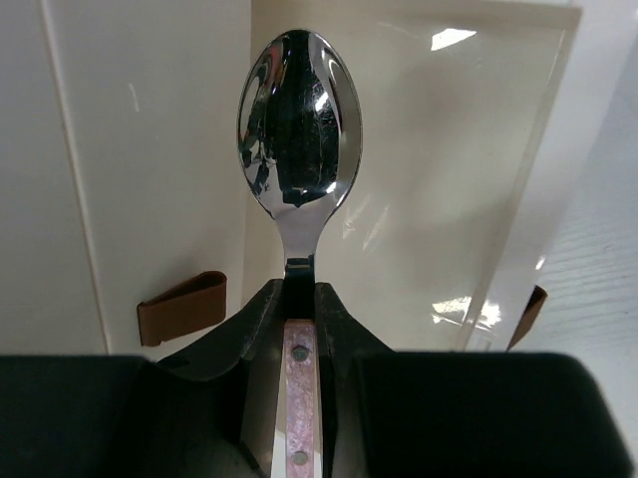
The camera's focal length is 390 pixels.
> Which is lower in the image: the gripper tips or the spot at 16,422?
The spot at 16,422 is lower in the image.
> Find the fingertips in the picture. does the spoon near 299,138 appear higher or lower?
In the picture, the spoon near 299,138 appears higher than the fingertips.
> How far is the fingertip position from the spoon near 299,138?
Distance is 6.0 cm.
